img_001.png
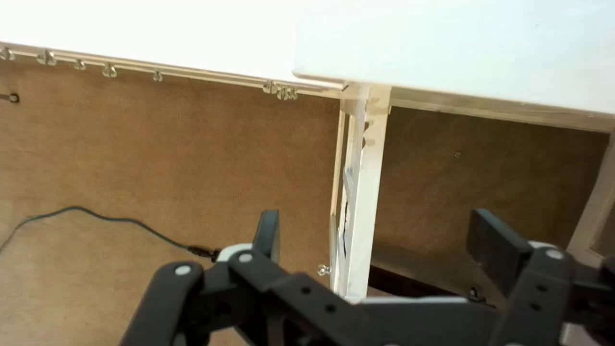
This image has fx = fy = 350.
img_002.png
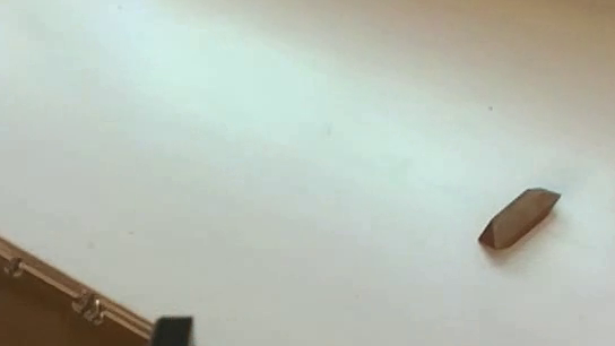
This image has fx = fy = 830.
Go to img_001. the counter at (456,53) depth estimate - 28.5 cm
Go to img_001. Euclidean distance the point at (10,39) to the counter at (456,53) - 59.0 cm
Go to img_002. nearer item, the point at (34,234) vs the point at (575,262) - the point at (575,262)
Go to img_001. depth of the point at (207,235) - 148.0 cm
